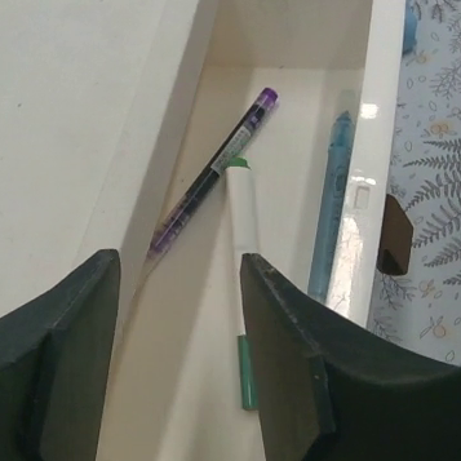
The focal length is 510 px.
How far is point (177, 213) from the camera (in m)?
0.267
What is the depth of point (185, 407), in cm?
22.9
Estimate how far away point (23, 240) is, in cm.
20.1
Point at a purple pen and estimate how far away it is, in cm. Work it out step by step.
Location: (213, 171)
Endpoints: (149, 257), (274, 92)
Size in pixels = sqrt((274 - 149)^2 + (257 - 92)^2) = 207 px
Real size: about 11.5 cm
Distance = focal length * real size / size in pixels = 510 * 11.5 / 207 = 28.3 cm
